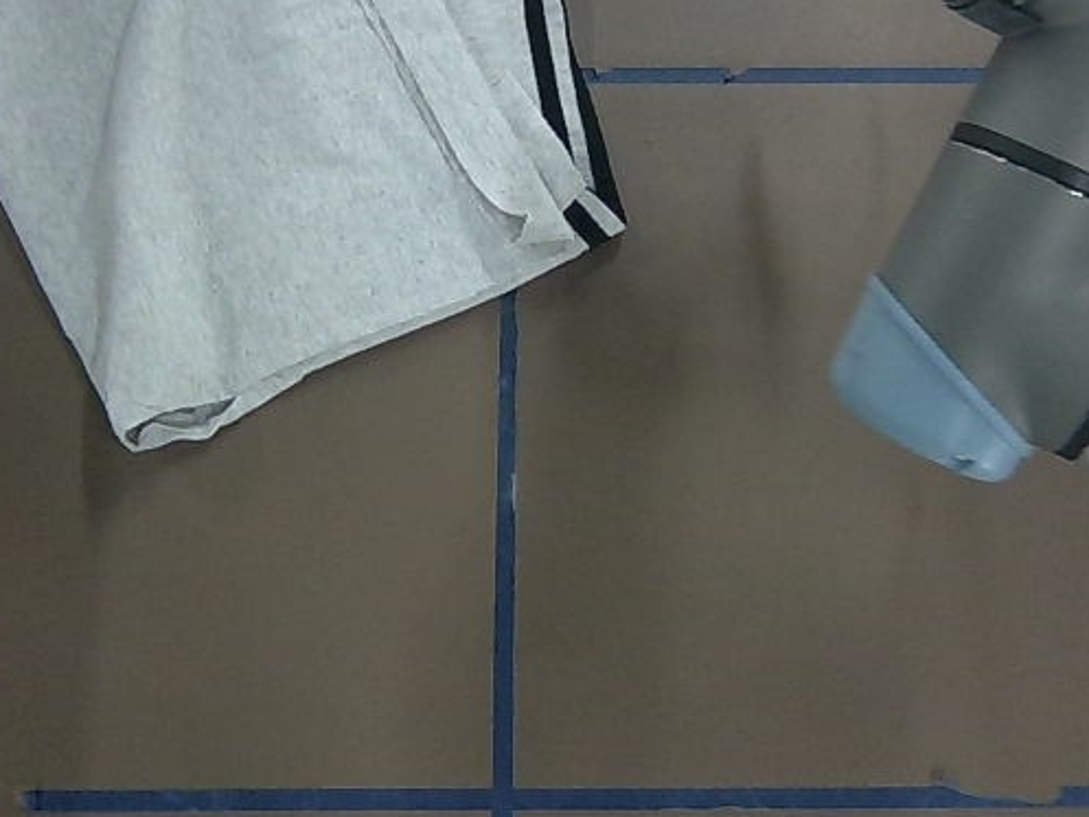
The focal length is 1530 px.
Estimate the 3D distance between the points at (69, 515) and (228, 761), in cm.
15.3
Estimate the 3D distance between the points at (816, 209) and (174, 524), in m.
0.391
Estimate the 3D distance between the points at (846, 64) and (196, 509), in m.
0.447
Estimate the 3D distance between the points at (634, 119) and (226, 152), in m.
0.234
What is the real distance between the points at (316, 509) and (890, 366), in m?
0.375
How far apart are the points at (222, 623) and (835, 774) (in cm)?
31.9
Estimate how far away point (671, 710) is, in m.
0.772
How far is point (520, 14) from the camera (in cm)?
90.1
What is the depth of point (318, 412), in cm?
82.4
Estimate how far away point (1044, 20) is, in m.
0.527
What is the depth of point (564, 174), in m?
0.851
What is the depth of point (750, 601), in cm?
79.3
